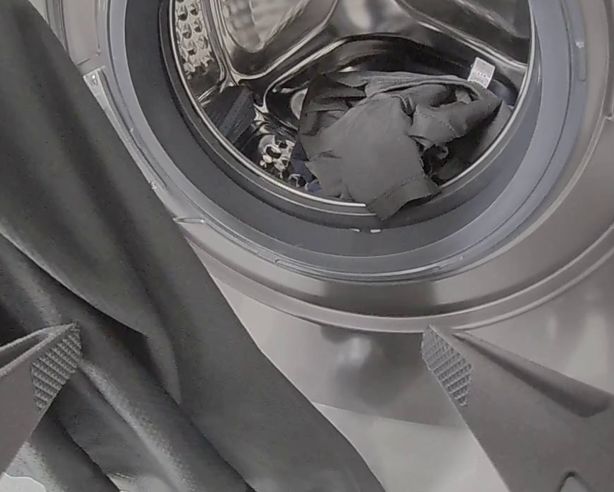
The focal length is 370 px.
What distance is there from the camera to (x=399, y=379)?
0.414 metres

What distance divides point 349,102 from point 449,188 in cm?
18.1

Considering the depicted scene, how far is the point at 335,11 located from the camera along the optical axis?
40.7cm

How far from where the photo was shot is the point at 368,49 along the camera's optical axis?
43.3cm

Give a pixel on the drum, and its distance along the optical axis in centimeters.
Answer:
(358, 24), 41.3 centimeters

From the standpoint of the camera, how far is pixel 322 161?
389 mm

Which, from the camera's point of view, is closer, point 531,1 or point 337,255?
point 531,1

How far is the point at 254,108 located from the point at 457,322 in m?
0.427

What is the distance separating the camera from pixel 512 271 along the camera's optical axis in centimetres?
26.0

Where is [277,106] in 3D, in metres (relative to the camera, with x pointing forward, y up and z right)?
(0.563, 0.222, -0.044)

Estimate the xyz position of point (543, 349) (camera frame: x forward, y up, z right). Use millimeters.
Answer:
(304, -98, 203)

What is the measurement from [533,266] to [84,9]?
0.394 meters

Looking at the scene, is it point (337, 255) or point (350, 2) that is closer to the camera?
point (337, 255)

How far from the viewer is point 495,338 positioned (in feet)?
1.020

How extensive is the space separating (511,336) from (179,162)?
0.323 metres

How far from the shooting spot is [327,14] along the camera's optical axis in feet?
1.355

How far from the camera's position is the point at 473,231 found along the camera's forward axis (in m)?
0.246
